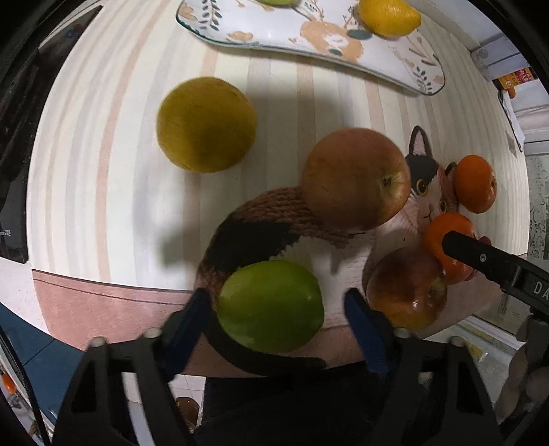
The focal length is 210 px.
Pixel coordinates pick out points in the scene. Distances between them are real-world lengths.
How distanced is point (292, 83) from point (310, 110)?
0.091 feet

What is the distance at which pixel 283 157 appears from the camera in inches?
5.51

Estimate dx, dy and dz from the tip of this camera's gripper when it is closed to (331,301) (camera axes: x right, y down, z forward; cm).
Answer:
(4.3, 1.9, 2.4)

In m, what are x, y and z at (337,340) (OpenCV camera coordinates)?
(0.053, 0.093, 0.160)

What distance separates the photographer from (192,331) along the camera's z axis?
8.1cm

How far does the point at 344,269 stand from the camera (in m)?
0.154

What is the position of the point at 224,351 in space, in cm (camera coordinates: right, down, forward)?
(-4.1, 9.5, 14.6)

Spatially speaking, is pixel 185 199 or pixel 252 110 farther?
pixel 185 199

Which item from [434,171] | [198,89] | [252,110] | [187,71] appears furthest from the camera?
[434,171]

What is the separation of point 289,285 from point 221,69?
16.5cm

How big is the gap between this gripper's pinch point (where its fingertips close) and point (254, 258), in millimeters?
26

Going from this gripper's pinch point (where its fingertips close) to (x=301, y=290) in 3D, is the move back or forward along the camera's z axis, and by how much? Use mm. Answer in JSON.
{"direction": "back", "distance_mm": 29}

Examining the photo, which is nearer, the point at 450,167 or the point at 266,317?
the point at 266,317

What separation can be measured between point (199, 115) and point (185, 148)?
0.057ft

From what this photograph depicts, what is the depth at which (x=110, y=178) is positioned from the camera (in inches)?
4.79

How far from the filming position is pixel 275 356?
0.499 feet

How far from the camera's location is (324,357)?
160 millimetres

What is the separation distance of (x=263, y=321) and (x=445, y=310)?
23.6cm

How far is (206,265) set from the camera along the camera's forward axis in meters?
0.139

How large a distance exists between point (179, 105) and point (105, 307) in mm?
168

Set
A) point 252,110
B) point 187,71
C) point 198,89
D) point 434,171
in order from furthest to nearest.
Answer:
point 434,171 > point 187,71 > point 252,110 > point 198,89

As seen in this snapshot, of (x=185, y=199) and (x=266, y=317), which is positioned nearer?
(x=266, y=317)

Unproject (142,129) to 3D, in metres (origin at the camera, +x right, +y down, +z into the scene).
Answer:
(-0.102, -0.079, 0.122)

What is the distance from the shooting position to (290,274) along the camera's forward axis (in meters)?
0.106

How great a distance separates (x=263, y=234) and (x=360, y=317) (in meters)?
0.083

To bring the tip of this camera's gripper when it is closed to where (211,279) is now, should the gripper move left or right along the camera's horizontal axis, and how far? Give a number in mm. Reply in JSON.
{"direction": "left", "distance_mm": 45}

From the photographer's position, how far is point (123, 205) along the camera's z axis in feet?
0.413
